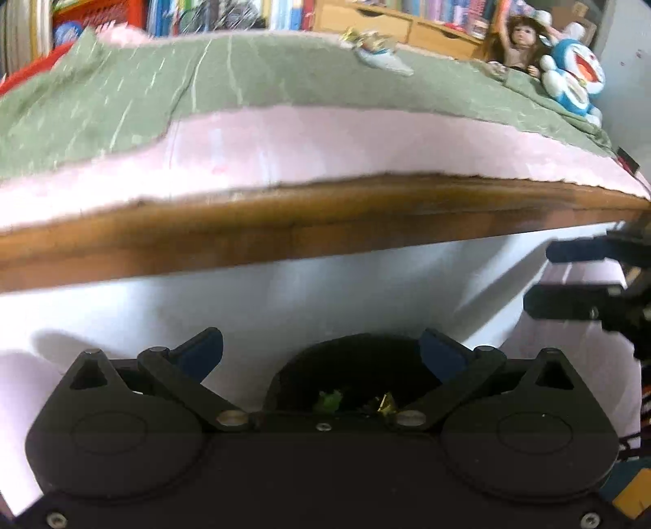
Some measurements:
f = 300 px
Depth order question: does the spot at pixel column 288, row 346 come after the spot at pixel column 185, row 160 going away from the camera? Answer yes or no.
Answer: Yes
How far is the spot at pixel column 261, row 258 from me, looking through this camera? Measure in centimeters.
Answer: About 17.8cm
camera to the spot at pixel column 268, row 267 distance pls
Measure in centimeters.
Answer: About 19.8cm
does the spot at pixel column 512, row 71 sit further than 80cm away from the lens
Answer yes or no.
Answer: No
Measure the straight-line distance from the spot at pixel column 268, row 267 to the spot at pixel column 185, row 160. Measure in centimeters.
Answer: About 9.4cm
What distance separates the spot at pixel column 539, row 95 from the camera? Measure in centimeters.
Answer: About 48.2cm
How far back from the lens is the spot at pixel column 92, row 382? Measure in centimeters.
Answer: About 6.5cm
